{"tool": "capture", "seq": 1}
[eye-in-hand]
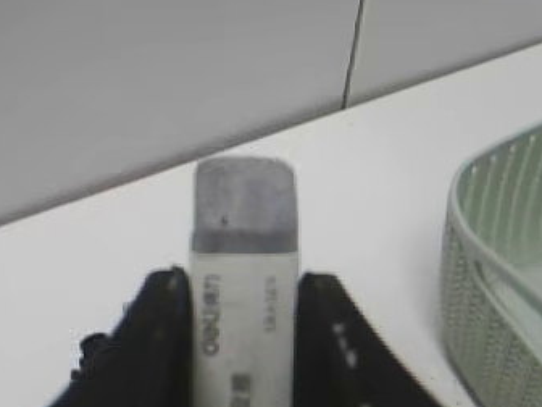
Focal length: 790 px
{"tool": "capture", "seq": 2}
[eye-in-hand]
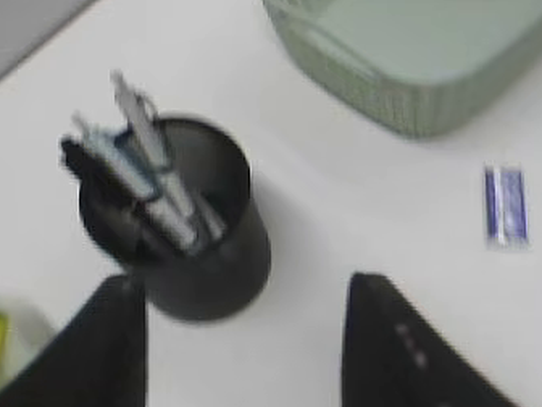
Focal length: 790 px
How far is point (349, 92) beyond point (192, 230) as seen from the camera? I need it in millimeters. That's about 62 millimetres.
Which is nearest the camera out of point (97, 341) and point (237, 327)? It's point (97, 341).
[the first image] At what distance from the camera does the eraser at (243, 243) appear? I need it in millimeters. Roughly 106 millimetres.
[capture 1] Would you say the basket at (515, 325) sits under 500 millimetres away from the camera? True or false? true
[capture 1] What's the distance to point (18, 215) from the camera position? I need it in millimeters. Point (18, 215) sits about 388 millimetres away.
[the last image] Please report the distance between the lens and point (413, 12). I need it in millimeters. 501 millimetres.
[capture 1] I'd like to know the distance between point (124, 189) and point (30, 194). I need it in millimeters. About 46 millimetres, straight-line.
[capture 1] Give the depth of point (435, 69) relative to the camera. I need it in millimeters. 506 millimetres or so.
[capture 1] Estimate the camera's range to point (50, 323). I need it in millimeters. Around 343 millimetres.
